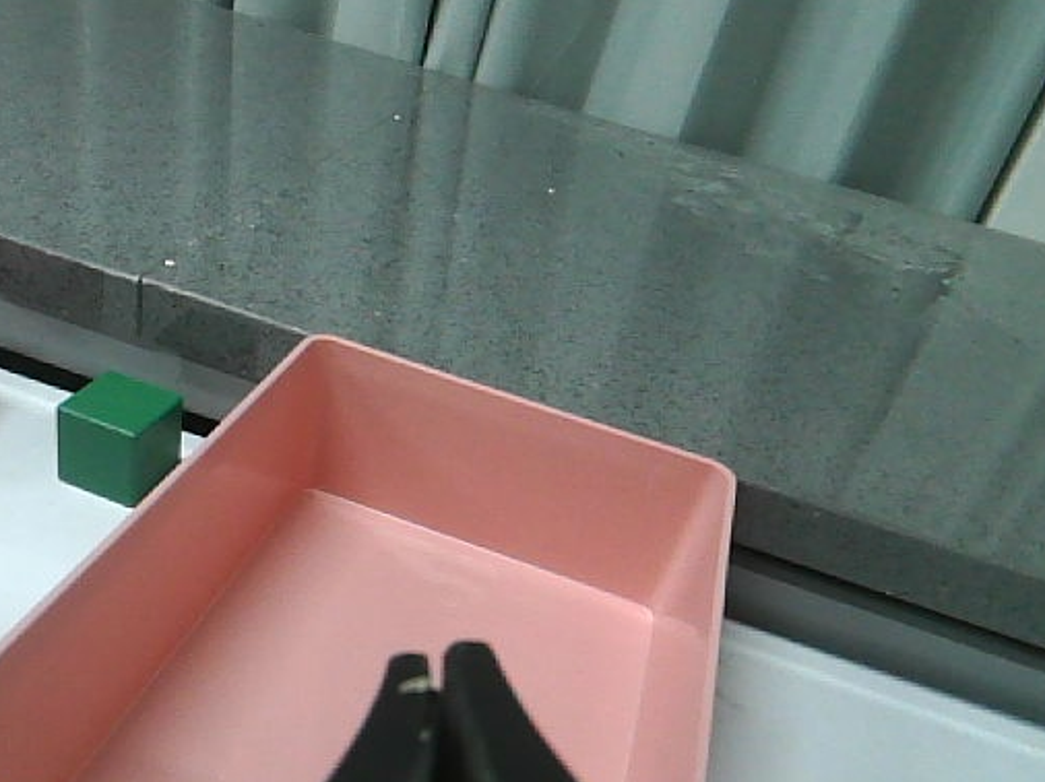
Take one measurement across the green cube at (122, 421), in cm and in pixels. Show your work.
Actual size ~ 6.7 cm
Edge pixels: (98, 493), (136, 380)
Size in pixels = sqrt((136 - 98)**2 + (493 - 380)**2) = 119 px
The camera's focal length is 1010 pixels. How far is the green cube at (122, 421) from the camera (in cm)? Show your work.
Depth = focal length * actual size / size in pixels = 1010 * 6.7 / 119 = 56.9 cm
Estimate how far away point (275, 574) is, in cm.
53.2
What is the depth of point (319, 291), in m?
0.618
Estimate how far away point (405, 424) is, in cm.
56.0
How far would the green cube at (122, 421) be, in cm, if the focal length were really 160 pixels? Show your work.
Depth = focal length * actual size / size in pixels = 160 * 6.7 / 119 = 9.0 cm
